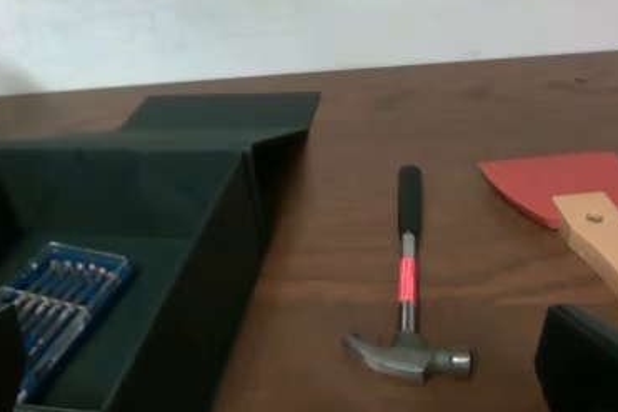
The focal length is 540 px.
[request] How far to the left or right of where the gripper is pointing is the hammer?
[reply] Right: 2.6 in.
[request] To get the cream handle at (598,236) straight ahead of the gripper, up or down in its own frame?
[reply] Down.
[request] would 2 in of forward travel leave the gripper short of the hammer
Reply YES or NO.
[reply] YES.
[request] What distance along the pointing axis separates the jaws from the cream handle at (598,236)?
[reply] 7.7 in.
